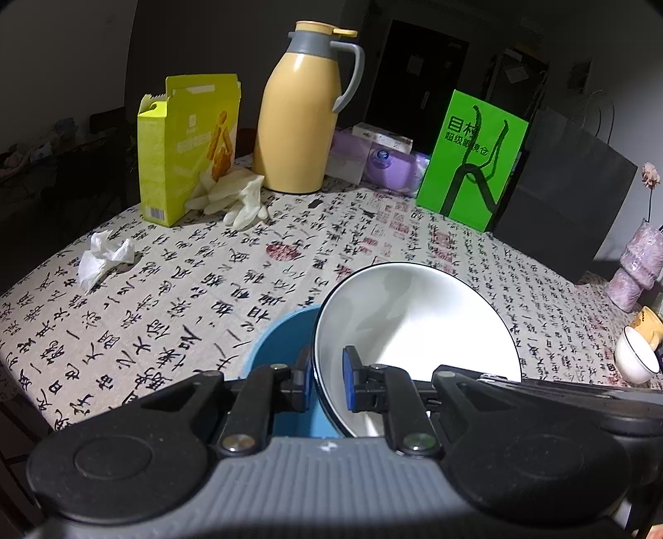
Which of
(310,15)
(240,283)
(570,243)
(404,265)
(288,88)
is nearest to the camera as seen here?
(404,265)

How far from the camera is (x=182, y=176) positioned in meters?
0.38

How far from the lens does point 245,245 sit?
0.40 m

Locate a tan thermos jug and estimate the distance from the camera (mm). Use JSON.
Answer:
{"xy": [303, 116], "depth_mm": 473}

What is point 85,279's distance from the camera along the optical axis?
0.860ft

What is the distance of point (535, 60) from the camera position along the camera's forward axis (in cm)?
203.9

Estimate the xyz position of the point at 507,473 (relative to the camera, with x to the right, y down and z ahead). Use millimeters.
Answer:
(35, 39, 44)

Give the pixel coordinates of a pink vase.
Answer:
(638, 265)

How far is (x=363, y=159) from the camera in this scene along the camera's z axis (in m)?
0.66

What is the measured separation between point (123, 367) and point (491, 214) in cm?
71.3

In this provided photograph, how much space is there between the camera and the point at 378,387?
106 millimetres

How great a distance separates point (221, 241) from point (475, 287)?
383 millimetres

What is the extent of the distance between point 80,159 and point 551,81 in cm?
388.0

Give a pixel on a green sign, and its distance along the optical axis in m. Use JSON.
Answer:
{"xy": [473, 160], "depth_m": 0.582}

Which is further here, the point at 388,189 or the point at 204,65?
the point at 204,65

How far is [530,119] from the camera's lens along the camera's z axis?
2.39 m

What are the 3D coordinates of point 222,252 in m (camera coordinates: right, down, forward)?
(-0.135, -0.030, 0.374)

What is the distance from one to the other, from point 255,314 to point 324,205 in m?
0.30

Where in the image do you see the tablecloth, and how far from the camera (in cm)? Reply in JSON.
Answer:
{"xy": [207, 290], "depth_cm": 31.5}

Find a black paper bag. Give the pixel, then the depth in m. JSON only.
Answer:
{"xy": [568, 199], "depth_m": 0.522}

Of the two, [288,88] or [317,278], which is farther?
[288,88]

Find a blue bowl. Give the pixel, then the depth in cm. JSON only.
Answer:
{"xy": [282, 353], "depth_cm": 20.7}

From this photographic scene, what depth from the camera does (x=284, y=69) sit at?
0.44 meters
